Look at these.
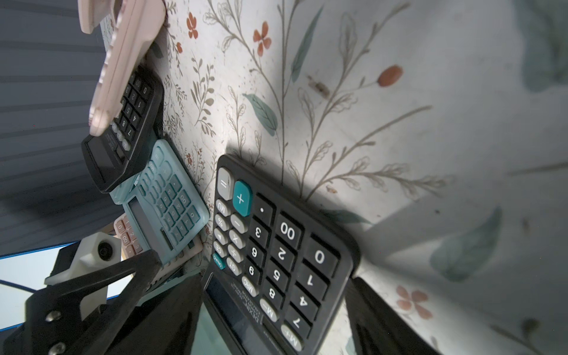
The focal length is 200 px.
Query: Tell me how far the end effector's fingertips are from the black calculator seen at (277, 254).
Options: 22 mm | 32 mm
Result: 32 mm
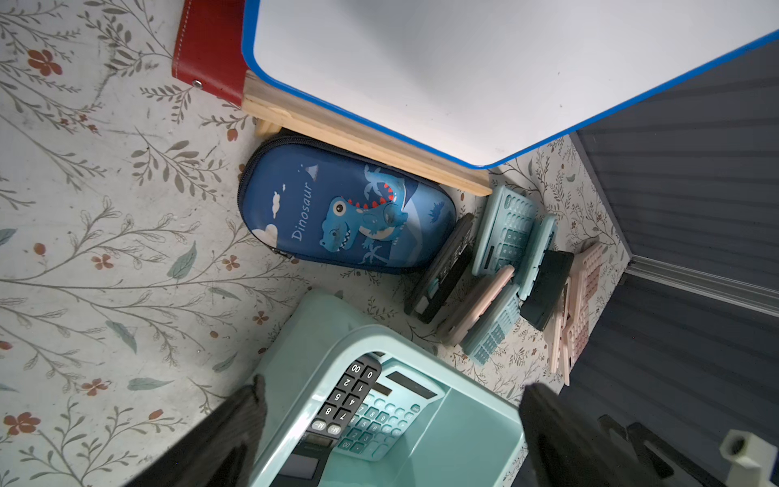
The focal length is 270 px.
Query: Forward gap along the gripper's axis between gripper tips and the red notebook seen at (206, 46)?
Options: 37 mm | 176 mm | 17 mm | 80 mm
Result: 176 mm
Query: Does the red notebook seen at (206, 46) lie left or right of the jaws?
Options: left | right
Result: left
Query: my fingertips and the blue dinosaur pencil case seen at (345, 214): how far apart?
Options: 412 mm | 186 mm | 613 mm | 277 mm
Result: 186 mm
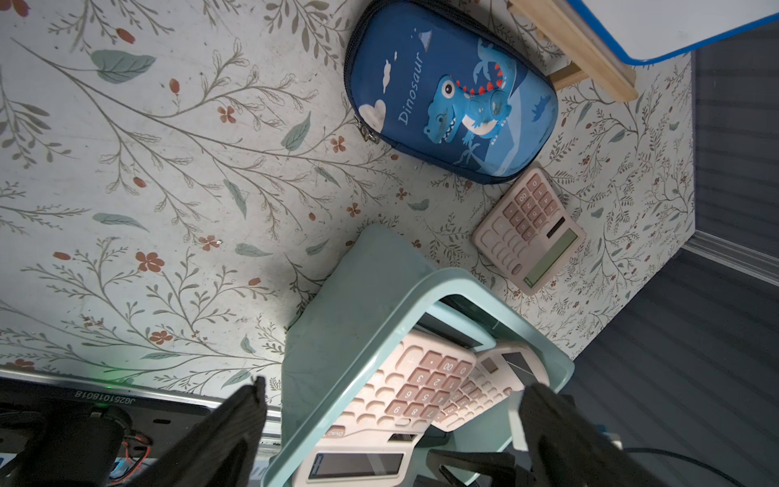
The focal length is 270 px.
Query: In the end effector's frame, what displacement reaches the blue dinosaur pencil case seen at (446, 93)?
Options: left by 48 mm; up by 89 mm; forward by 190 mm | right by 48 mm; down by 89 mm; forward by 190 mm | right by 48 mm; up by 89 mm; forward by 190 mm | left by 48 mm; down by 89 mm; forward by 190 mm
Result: right by 48 mm; up by 89 mm; forward by 190 mm
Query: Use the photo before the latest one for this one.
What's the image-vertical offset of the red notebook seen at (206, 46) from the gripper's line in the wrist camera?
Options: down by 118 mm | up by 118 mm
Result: up by 118 mm
